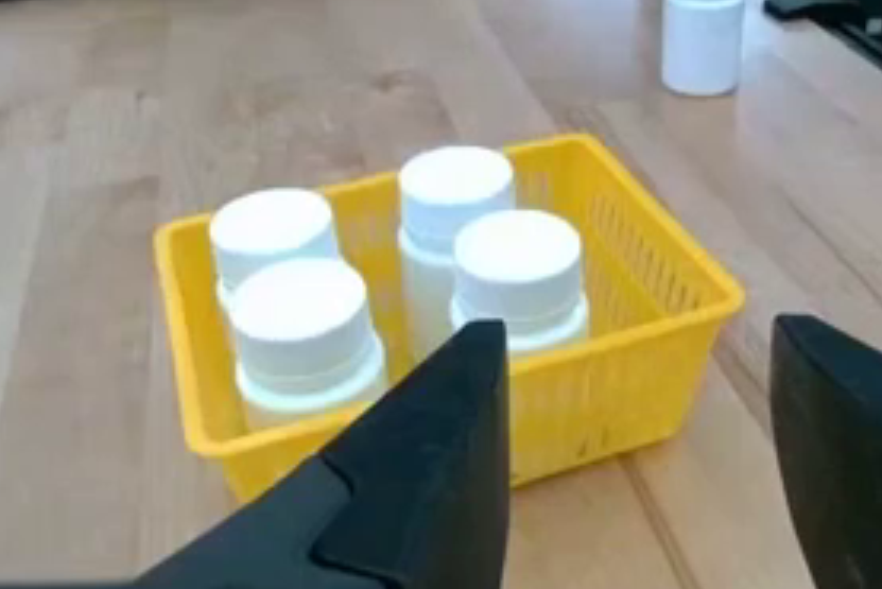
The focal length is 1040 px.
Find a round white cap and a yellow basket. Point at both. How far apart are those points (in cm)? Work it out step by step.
Round white cap: pixel (517, 249), depth ≈ 27.8 cm
Yellow basket: pixel (603, 396), depth ≈ 28.1 cm
Offset in the image plane ≈ 4.6 cm
Depth offset = 28.1 − 27.8 = 0.3 cm
Straight-line distance = √(offset in the image plane² + depth offset²) = √(4.6² + 0.3²) = 4.6 cm
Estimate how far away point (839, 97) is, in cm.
51.7
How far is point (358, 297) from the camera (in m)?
0.266
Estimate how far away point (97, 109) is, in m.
0.523
